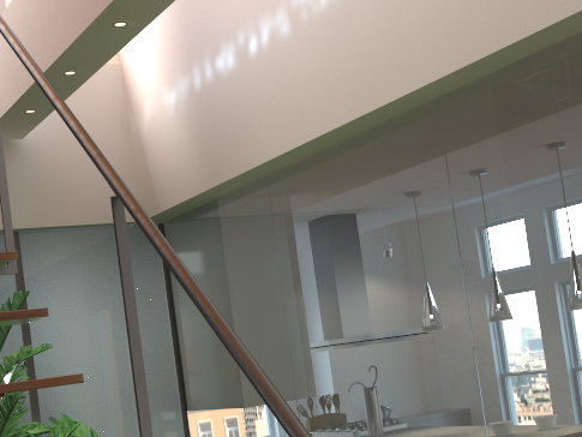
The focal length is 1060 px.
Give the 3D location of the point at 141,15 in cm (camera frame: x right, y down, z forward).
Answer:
(-51, -69, 366)

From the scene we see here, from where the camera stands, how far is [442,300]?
3.55m

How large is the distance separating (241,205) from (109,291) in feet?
3.32

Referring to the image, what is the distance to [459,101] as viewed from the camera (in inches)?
135

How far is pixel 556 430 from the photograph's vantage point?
3.10m

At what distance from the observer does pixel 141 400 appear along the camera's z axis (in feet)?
6.66

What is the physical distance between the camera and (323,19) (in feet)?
12.5

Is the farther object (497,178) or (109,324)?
(109,324)

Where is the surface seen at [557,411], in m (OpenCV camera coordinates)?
(0.78, 0.57, 3.10)

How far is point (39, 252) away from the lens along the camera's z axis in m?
5.22

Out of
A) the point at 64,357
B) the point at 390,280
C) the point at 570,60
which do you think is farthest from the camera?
the point at 64,357

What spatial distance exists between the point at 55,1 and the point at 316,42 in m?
0.98

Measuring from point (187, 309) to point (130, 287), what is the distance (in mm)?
3291

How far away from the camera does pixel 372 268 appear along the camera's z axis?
12.8 feet

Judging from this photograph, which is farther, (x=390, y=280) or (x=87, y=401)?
(x=87, y=401)

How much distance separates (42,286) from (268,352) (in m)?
1.28

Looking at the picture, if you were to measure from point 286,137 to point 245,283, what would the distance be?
928 mm

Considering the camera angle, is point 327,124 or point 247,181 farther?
point 247,181

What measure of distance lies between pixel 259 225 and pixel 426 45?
1.53m

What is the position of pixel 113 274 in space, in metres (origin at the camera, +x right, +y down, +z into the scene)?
(-0.90, 0.28, 5.39)

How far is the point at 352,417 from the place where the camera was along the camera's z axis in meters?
4.06

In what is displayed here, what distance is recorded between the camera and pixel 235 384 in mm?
4910

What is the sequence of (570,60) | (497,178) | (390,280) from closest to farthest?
1. (570,60)
2. (497,178)
3. (390,280)
